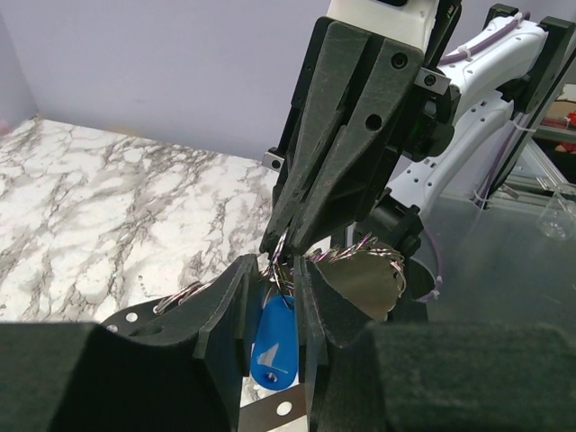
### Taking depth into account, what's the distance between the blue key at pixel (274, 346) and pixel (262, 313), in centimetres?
Approximately 1.5cm.

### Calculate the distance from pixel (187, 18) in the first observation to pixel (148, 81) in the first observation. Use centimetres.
Approximately 16.2cm.

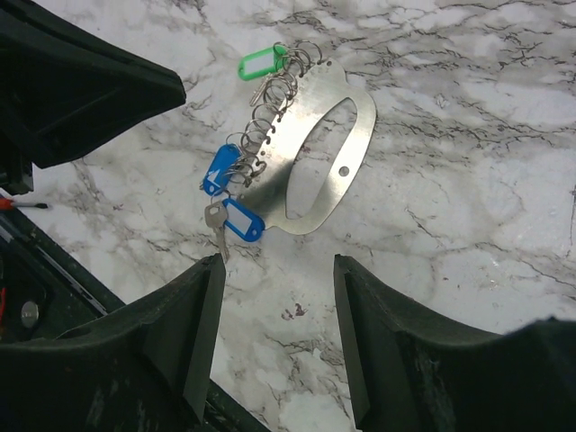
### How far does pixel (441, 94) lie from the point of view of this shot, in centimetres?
Approximately 24.5cm.

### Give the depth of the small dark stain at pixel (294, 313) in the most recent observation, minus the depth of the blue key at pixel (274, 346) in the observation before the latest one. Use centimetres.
12.1cm.

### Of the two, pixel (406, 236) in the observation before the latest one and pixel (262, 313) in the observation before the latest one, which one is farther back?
Pixel (406, 236) in the observation before the latest one.

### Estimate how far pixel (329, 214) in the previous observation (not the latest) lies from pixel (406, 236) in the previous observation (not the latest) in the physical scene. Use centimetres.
Approximately 31.5cm.

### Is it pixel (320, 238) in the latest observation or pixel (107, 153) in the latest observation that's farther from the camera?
Pixel (107, 153) in the latest observation.

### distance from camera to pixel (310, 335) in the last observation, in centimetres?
Approximately 26.4cm.

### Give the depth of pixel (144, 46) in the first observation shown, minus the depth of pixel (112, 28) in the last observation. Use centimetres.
30.4cm.

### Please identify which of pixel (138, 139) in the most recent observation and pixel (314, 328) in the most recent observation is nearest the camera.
Pixel (314, 328) in the most recent observation.

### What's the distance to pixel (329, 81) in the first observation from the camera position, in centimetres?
Approximately 17.6cm.

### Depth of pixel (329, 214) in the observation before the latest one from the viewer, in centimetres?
Approximately 18.7cm.

